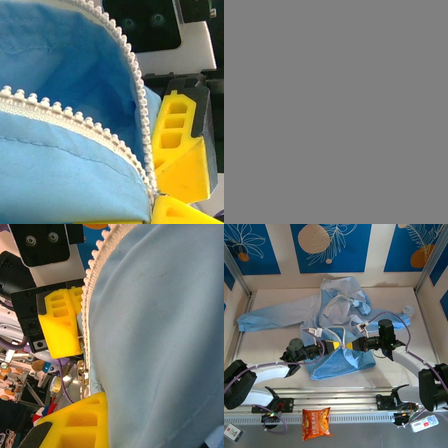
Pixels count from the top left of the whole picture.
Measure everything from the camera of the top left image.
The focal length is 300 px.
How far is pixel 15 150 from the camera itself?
0.238 feet

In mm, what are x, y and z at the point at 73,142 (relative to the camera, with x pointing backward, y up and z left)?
(-76, -7, 9)

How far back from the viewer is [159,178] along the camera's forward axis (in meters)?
0.133

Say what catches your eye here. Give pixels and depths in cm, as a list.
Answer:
- whitish zipper strip [11, 105]: 7.2 cm

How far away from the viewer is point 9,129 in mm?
72

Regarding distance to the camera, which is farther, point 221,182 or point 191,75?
point 221,182

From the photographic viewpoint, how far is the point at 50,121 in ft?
0.242

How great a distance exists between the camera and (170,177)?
135 mm

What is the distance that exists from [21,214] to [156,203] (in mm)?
35

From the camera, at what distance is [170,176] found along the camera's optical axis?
0.135 meters

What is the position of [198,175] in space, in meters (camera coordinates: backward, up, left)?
(-0.140, -0.030, -0.041)

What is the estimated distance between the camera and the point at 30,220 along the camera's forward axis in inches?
3.03

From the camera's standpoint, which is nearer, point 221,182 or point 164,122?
point 164,122

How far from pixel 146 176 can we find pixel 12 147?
39 mm

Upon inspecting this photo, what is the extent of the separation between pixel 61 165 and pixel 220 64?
0.206 metres

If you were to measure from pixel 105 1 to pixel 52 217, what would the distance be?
131 millimetres

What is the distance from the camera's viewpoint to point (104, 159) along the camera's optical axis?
7.9 cm

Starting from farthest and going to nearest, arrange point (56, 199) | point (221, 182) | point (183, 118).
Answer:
point (221, 182), point (183, 118), point (56, 199)
